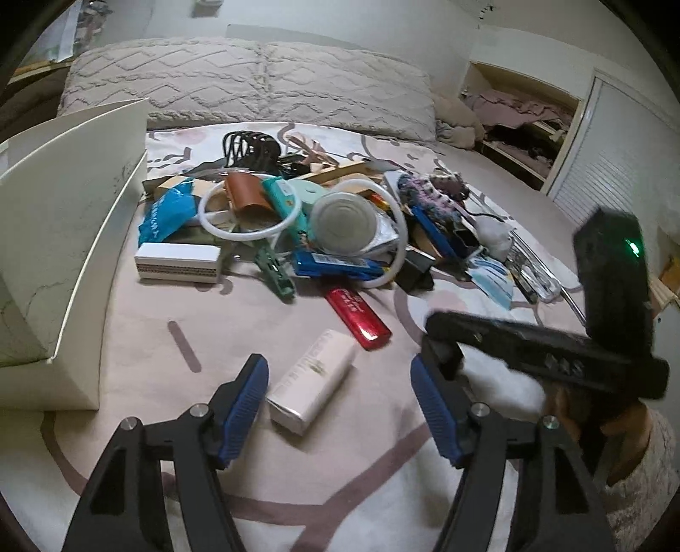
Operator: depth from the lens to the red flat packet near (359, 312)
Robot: 6.7 inches
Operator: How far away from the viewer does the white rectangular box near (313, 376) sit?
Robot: 4.5 inches
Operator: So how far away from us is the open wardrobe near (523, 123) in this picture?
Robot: 34.3 inches
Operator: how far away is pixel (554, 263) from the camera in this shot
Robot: 13.0 inches
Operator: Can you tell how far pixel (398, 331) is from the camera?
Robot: 6.8 inches
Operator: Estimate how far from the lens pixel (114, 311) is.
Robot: 4.9 inches
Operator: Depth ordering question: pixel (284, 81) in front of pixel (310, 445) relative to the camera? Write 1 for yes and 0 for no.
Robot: 0
